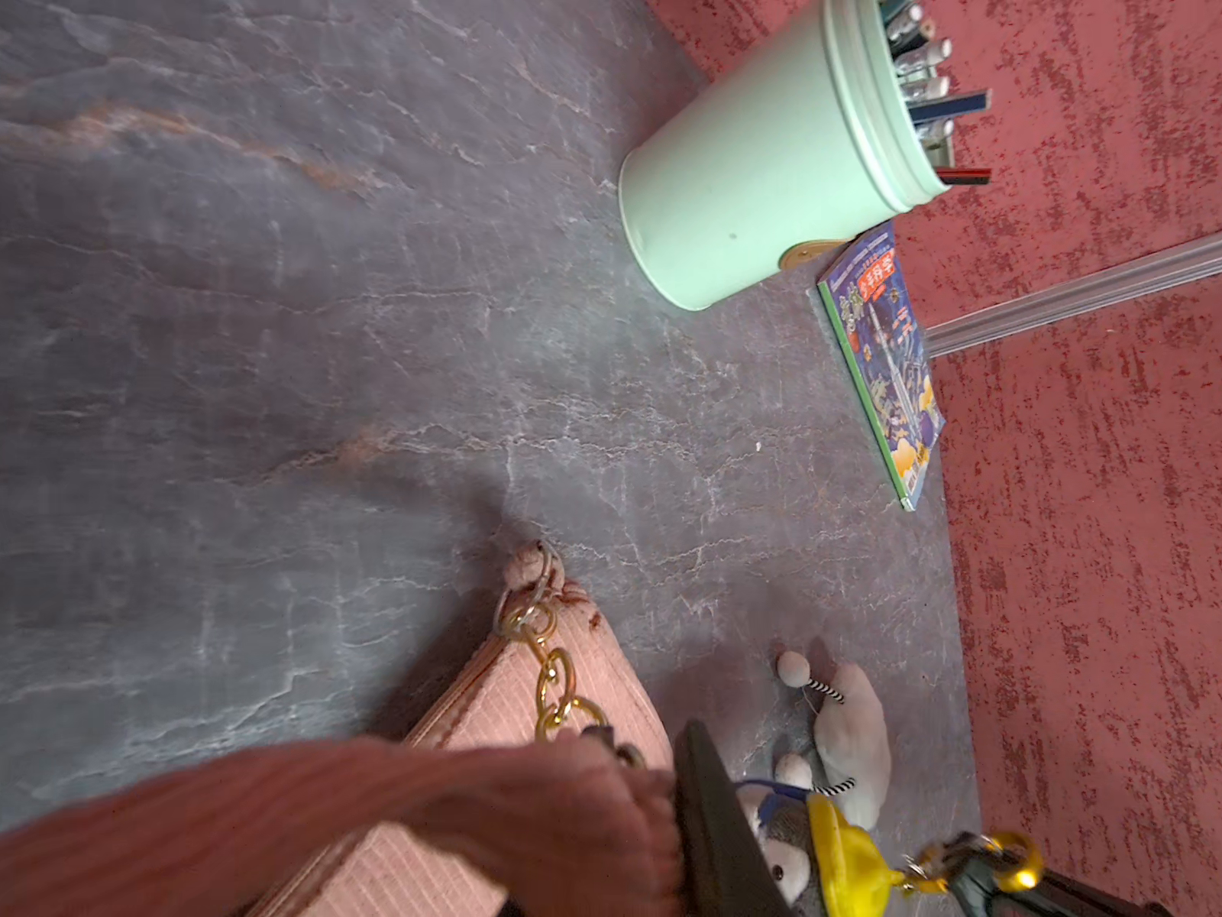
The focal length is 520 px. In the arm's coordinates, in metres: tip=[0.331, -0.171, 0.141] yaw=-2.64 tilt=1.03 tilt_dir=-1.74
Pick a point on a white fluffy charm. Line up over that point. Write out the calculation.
White fluffy charm: pixel (851, 737)
Going straight down, the gripper lands at: (382, 681)
Gap right in the picture ≈ 0.295 m
Gap up in the picture ≈ -0.058 m
Picture right, in the arm's axes = (cos(yaw), sin(yaw)) = (cos(-2.64), sin(-2.64)) = (-0.877, -0.481)
Picture up, in the arm's axes = (-sin(yaw), cos(yaw)) = (0.481, -0.877)
Move = gap right · picture right + gap up · picture up = 0.295 · (-0.877, -0.481) + (-0.058) · (0.481, -0.877) = (-0.287, -0.091) m
Goal = tip + move = (0.331, -0.171) + (-0.287, -0.091) = (0.044, -0.262) m
Distance to move = √((-0.287)² + (-0.091)²) = 0.301 m
Lined up before the move (within 0.02 m)? 0.301 ≥ 0.02, so no
